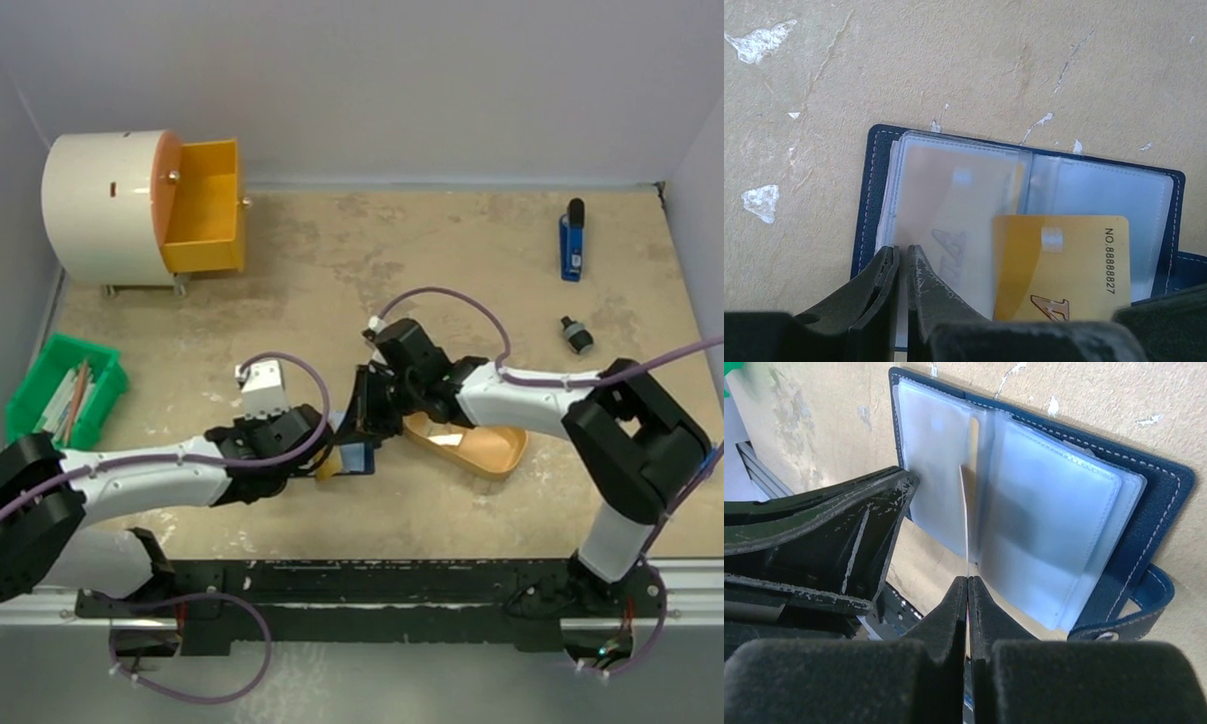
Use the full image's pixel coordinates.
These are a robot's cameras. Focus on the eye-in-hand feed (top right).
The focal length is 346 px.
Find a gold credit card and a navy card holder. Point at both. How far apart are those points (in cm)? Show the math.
Gold credit card: pixel (1061, 268), depth: about 15.1 cm
Navy card holder: pixel (868, 200), depth: about 15.7 cm
Gap across the image: about 9.0 cm
Depth gap = 15.7 - 15.1 = 0.6 cm
Distance = sqrt(gap across the image^2 + depth gap^2) = sqrt(9.0^2 + 0.6^2) = 9.0 cm
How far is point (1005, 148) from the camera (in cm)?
15.9
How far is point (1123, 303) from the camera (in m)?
0.135
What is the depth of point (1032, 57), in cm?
16.4
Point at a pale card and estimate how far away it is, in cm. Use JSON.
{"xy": [953, 216], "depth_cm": 15.5}
